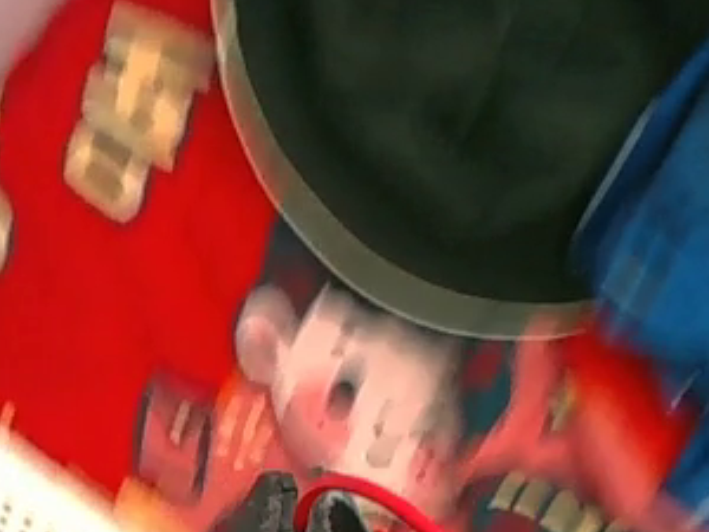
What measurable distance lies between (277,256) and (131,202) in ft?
0.219

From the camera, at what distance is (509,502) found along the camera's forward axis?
0.385 metres

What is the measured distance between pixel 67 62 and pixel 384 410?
20.4cm

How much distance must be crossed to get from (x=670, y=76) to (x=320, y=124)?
0.511 feet

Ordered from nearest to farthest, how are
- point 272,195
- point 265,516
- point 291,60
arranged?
point 265,516
point 291,60
point 272,195

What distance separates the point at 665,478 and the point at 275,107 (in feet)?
0.721

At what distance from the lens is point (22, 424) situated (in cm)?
41.0

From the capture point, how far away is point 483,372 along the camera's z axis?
1.288 feet

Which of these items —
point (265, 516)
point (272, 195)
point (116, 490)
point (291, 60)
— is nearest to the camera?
point (265, 516)

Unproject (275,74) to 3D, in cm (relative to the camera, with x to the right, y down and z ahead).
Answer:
(-3.0, -7.1, 35.3)

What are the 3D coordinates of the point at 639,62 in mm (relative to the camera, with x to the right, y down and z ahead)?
(120, -85, 413)

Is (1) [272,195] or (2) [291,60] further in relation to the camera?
(1) [272,195]

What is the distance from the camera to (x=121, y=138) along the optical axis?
1.287 feet

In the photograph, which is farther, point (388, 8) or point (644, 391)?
point (644, 391)

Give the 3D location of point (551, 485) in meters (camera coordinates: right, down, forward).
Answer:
(0.083, 0.092, 0.385)

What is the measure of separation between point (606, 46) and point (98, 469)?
0.290 metres

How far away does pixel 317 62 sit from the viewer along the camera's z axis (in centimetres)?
36.4

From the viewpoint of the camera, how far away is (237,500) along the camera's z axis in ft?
1.302

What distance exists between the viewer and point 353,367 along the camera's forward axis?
389 mm

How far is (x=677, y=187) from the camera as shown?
1.241 feet

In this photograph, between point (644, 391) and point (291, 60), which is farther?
point (644, 391)

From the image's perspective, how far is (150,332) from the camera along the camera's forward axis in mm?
391
